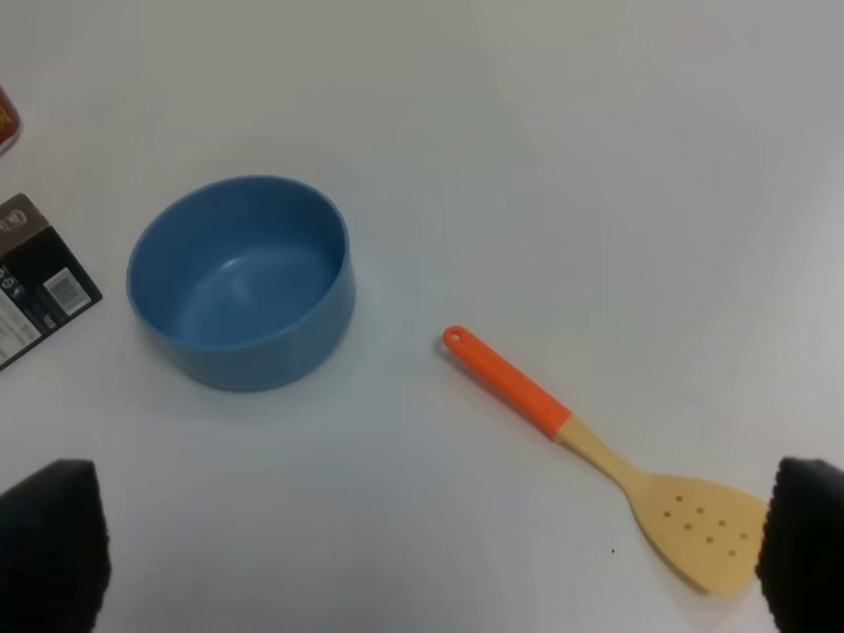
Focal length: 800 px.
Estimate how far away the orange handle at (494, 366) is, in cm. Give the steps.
Physical size ≈ 7.5 cm
Edges: (450, 327), (560, 425)
Apparent size = √((560 − 450)² + (425 − 327)²) = 147 px
Depth = focal length × physical size / apparent size = 800 × 7.5 / 147 = 40.8 cm
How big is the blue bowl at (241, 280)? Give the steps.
Physical size ≈ 11.0 cm
Edges: (130, 299), (351, 270)
Apparent size = √((351 − 130)² + (299 − 270)²) = 223 px
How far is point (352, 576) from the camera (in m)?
0.364
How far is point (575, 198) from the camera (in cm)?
49.1
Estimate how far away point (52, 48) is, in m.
0.629
